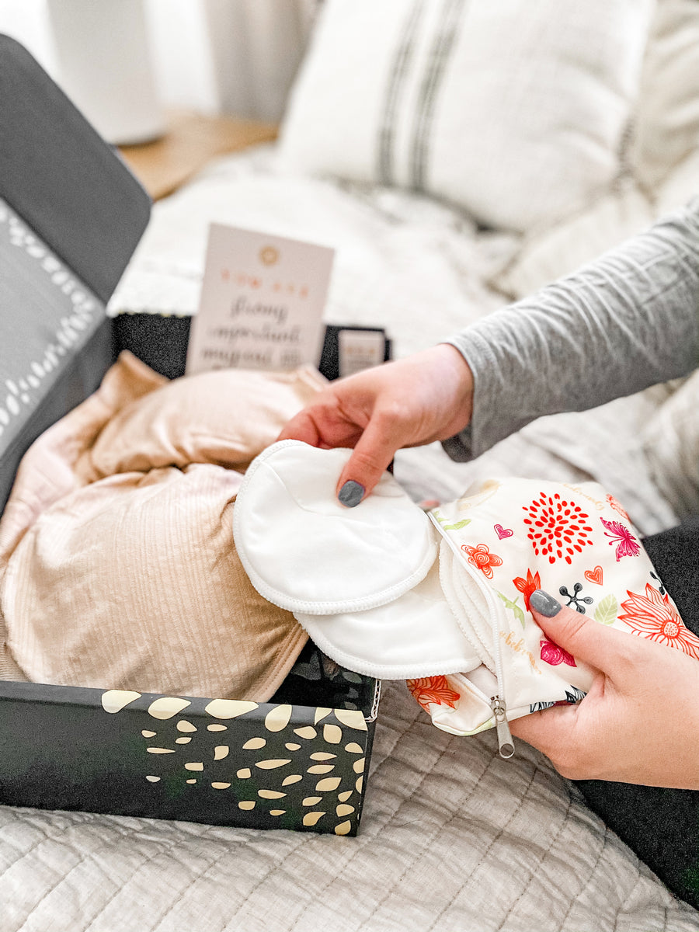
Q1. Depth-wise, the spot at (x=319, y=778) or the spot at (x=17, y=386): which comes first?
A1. spot at (x=319, y=778)

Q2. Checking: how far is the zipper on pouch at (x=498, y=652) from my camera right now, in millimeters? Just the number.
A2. 564

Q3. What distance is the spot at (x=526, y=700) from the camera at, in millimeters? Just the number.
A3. 563

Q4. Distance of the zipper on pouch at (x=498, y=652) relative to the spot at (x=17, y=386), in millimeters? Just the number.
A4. 340

